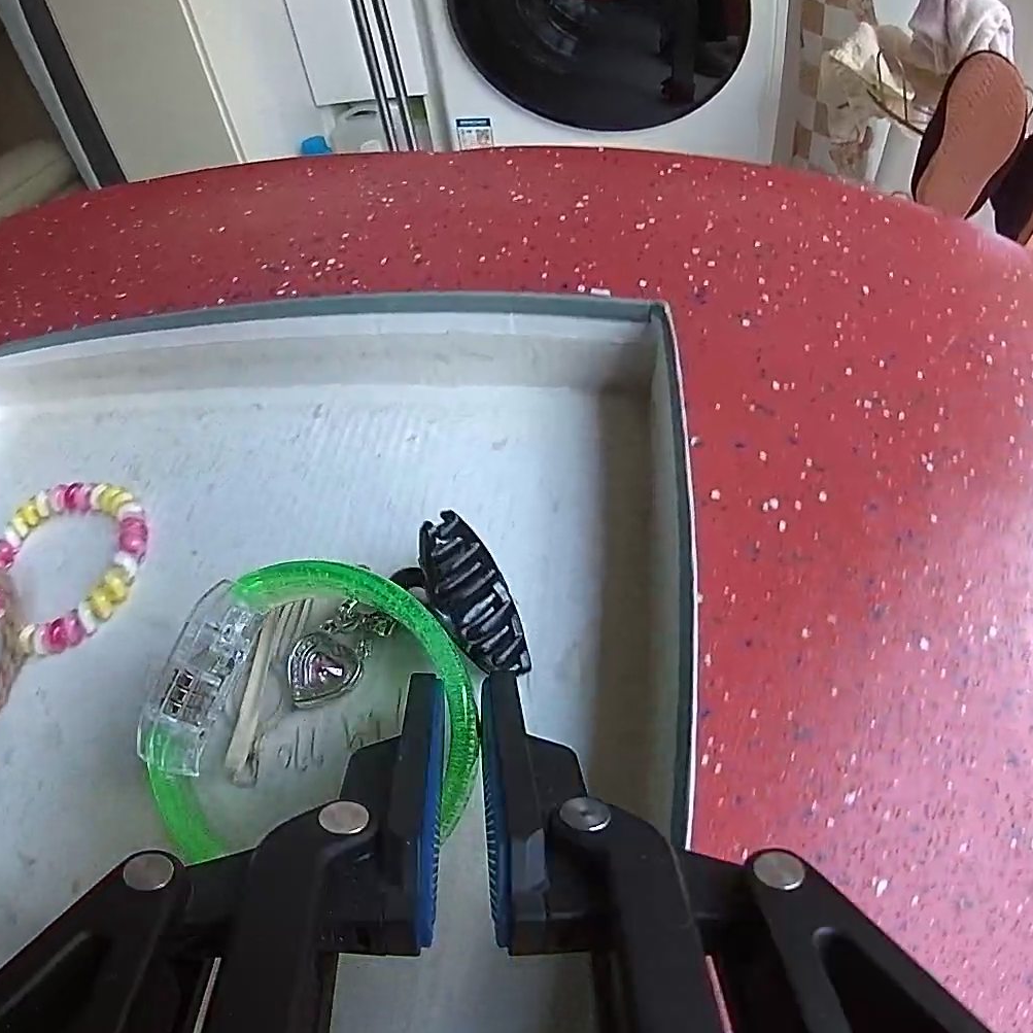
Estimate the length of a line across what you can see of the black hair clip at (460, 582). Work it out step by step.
True size ≈ 3.6 cm
Endpoints: (419, 540), (528, 652)
Apparent size = √((528 - 419)² + (652 - 540)²) = 156 px
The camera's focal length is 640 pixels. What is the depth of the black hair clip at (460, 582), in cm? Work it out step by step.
Distance from the camera = focal length · true size / apparent size = 640 · 3.6 / 156 = 14.8 cm
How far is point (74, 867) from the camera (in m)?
0.130
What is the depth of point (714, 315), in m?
0.203
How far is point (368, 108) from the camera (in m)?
1.043
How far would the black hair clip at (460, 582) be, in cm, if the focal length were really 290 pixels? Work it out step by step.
Distance from the camera = focal length · true size / apparent size = 290 · 3.6 / 156 = 6.7 cm
